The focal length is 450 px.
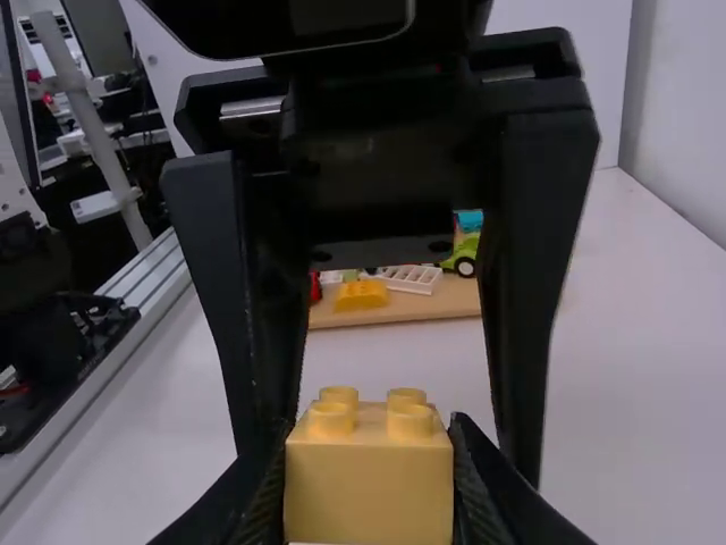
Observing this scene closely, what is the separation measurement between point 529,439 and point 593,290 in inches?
17.48

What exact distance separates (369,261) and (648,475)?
0.893ft

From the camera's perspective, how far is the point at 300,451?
0.08 meters

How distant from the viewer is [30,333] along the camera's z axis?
404mm

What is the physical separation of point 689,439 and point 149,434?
44.0 cm

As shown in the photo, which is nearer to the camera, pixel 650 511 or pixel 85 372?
pixel 650 511

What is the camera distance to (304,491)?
0.08m

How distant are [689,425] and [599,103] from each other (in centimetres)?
58.4

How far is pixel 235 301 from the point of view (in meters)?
0.10

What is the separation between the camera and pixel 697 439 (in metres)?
0.31

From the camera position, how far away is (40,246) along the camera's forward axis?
380 mm

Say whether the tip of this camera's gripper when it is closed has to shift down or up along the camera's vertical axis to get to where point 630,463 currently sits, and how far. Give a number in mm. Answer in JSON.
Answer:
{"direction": "down", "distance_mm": 93}

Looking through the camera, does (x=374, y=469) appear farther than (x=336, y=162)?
No

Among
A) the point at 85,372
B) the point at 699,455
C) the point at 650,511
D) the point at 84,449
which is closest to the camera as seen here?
the point at 650,511

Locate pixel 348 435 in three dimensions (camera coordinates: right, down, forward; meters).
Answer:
(-0.003, 0.031, 0.087)

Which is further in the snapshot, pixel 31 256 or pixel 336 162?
pixel 31 256

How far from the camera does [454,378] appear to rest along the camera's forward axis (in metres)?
0.40

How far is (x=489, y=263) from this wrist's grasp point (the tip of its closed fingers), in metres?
0.06

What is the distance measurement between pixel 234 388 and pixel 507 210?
7.1 cm

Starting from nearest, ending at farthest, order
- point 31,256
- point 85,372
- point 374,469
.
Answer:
point 374,469 → point 31,256 → point 85,372

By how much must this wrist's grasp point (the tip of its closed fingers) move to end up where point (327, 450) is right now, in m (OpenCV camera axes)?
(-0.008, -0.002, -0.011)

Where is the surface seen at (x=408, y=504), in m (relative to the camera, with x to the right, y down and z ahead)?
(0.008, 0.042, 0.083)

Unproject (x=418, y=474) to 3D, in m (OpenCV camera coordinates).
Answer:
(0.010, 0.037, 0.083)

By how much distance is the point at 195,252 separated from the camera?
0.10 m

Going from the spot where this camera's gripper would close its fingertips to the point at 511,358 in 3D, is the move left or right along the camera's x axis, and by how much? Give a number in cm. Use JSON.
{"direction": "right", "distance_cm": 3.0}

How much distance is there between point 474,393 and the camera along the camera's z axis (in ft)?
1.25

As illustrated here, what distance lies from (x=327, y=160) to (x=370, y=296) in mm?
400
